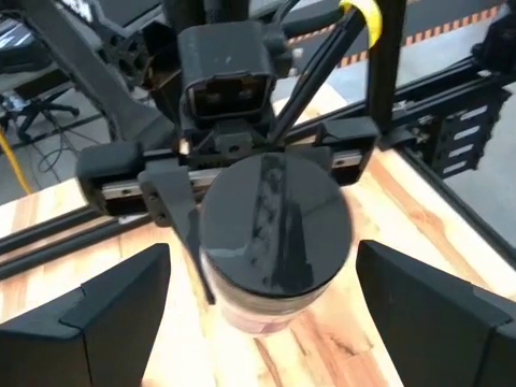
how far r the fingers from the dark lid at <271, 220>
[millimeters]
Roughly 13 mm.
